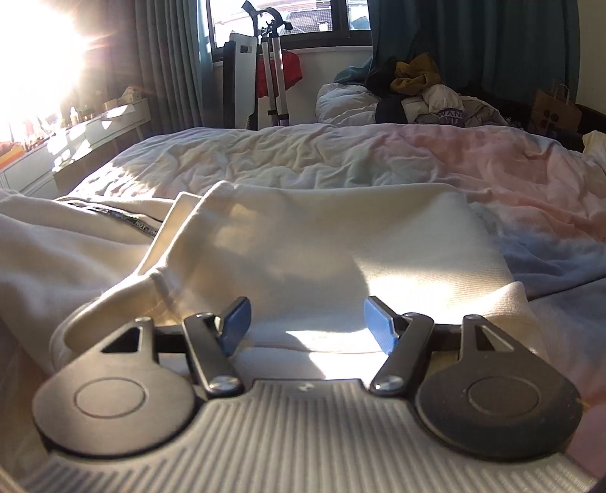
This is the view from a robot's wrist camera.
Q1. Estimate the distance between the camera and the spot at (370, 51). Report lengths in cm.
A1. 127.8

Q2. Estimate the distance between the camera and the spot at (349, 171). Report lengths in cm.
A2. 40.9

Q3. Estimate the distance between the camera and the spot at (259, 141). Report lengths in cm.
A3. 52.6

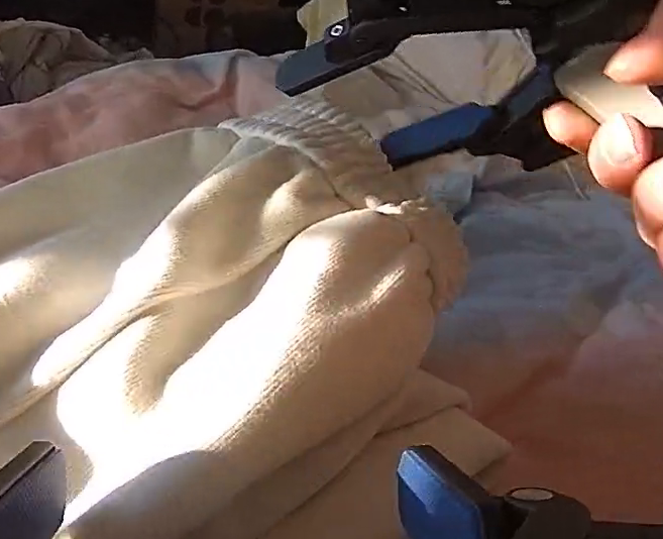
Q4. Estimate the distance between the camera and the spot at (590, 97). Report lengths in cm.
A4. 24.8

Q5. Estimate the distance between the camera and the spot at (442, 499). Report lengths in cm.
A5. 11.4

Q6. Estimate the distance between the camera and the spot at (437, 78). Report lengths in cm.
A6. 83.7

